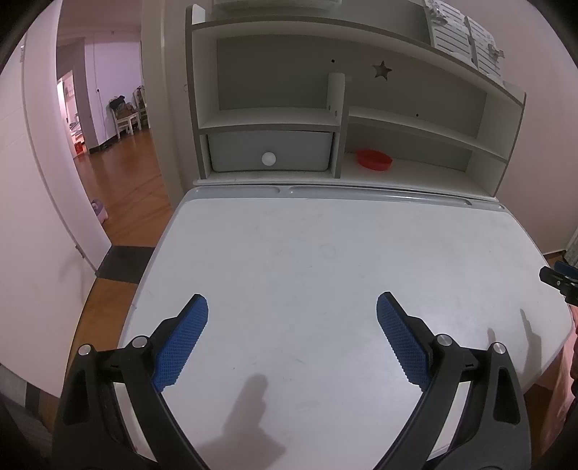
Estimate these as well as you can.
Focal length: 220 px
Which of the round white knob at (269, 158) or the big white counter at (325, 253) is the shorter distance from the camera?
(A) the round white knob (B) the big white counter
B
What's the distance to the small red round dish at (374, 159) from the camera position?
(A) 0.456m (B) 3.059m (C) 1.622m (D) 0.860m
A
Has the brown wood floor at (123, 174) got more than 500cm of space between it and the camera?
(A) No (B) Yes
A
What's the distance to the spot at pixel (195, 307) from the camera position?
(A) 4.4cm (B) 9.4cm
B
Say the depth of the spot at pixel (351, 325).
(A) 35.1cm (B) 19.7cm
B
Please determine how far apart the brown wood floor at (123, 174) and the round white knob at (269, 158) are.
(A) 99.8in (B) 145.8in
A
